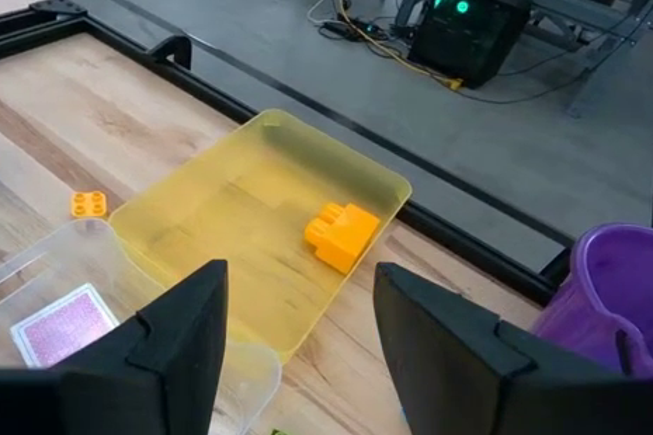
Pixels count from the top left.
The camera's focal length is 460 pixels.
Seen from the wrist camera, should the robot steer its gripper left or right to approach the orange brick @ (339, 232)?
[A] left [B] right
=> B
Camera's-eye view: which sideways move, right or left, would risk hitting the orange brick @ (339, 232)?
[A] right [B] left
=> A
